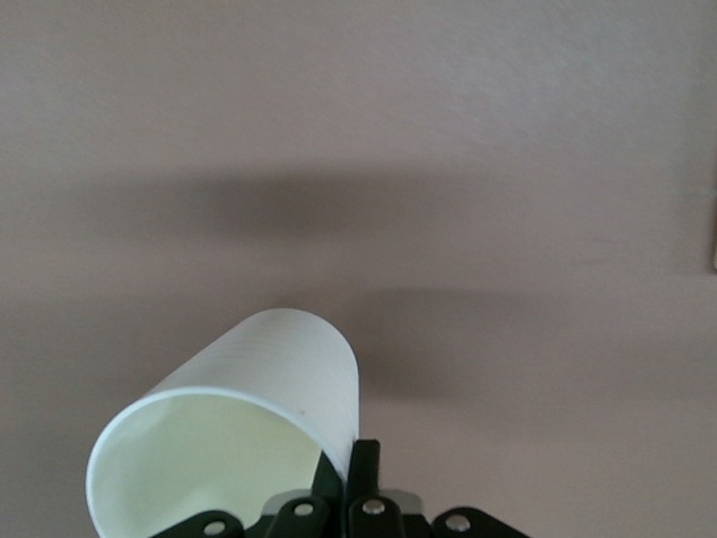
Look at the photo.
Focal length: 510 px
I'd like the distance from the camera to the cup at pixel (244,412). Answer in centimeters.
21.1
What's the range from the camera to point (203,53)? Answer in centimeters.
22.2
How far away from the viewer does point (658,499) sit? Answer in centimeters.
25.4
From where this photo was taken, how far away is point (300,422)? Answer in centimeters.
13.2
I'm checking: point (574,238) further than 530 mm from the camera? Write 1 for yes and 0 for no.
0
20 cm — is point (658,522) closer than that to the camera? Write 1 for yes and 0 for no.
0
